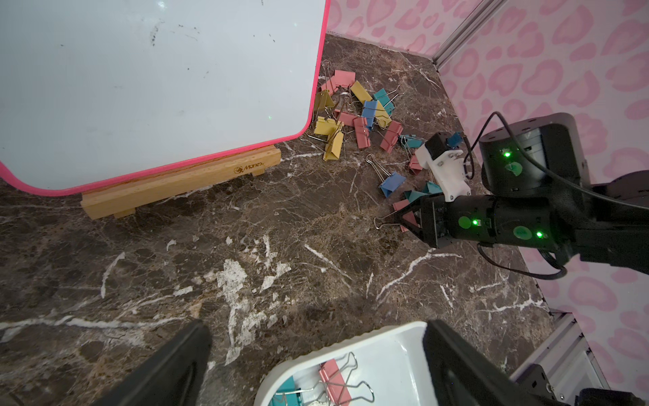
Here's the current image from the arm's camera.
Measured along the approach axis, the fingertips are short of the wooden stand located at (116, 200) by 11.8 centimeters.
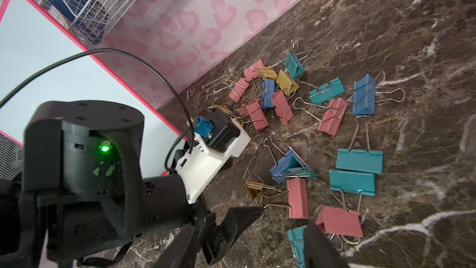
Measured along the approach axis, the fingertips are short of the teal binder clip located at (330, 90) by 23.4 centimeters.
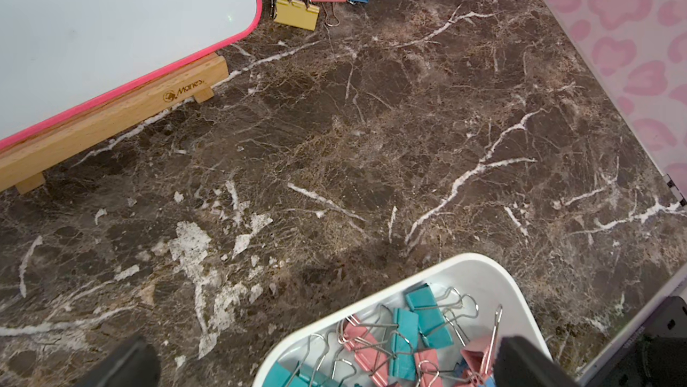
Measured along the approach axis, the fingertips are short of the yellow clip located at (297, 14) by 37.5 centimeters.
